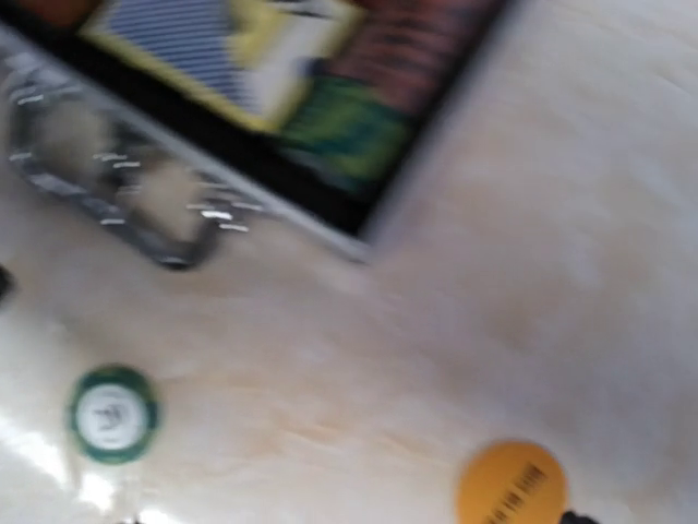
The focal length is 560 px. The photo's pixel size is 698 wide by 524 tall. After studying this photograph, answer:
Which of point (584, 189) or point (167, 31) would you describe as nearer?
point (167, 31)

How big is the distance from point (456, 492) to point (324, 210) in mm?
126

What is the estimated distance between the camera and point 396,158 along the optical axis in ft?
0.651

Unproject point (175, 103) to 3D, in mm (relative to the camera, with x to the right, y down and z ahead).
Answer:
(-64, -60, 201)

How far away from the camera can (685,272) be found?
0.766 ft

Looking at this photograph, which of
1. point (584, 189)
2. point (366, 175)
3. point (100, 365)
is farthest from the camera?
point (584, 189)

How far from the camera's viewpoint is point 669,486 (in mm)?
221

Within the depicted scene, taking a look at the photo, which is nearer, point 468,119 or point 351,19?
point 351,19

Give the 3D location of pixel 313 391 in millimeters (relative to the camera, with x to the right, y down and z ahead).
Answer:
(-12, 51, 219)

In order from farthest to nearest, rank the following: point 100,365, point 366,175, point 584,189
1. point 584,189
2. point 100,365
3. point 366,175

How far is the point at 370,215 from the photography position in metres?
0.195

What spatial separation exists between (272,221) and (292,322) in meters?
0.042

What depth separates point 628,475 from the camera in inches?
8.68

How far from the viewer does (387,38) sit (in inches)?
7.56

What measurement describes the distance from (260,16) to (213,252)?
97 mm

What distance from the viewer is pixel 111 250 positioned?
0.221 metres

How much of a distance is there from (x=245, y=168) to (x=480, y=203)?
3.95 inches

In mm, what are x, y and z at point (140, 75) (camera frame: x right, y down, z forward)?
(-79, -73, 203)

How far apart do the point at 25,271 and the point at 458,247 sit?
184mm

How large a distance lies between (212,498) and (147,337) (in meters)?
0.070

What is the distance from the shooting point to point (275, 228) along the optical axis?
0.740 feet

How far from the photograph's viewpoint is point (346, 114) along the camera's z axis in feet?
0.612

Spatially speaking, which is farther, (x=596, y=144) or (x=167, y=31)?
(x=596, y=144)
